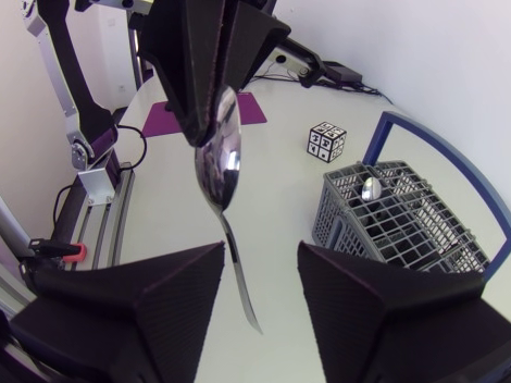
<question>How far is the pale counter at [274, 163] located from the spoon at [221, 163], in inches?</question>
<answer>I'd say 17.2 inches.</answer>
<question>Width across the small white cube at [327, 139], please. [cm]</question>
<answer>Something like 8.4 centimeters.</answer>
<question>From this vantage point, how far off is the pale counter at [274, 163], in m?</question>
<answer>Estimated at 0.518 meters.</answer>
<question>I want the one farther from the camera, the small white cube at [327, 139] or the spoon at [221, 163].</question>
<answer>My answer is the small white cube.</answer>
